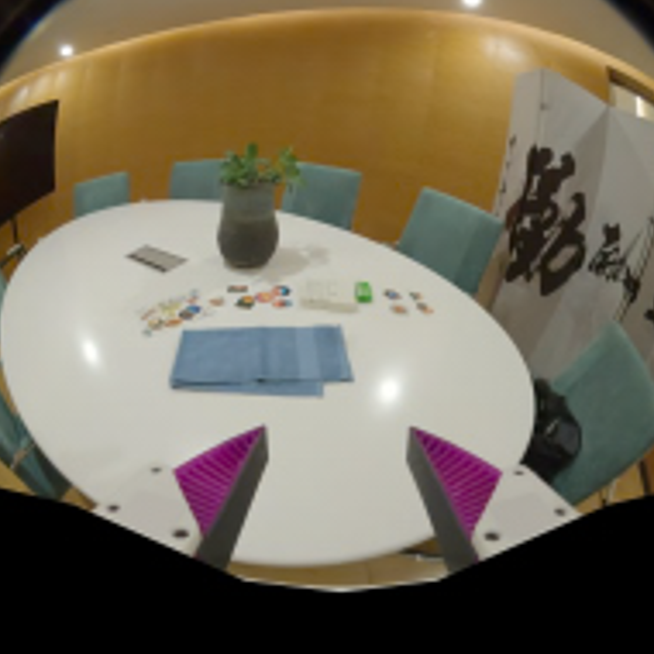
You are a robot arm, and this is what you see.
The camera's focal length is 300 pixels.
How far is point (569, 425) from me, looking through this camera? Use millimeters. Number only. 647
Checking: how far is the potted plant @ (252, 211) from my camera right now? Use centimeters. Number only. 83.2
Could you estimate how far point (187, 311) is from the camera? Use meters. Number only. 0.747
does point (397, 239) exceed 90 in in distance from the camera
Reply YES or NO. YES
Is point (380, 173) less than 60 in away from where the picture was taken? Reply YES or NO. NO
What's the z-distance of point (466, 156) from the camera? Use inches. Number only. 82.3
